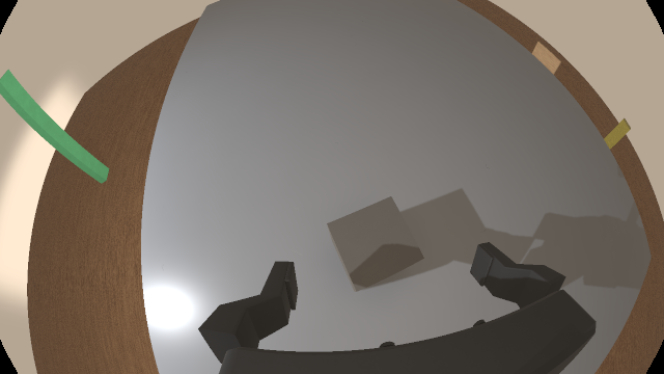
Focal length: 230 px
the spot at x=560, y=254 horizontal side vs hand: right
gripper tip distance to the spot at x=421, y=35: 442 mm
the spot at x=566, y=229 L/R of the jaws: right
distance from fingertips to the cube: 32 mm
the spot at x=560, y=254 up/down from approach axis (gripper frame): down by 46 mm
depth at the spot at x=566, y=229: 173 mm
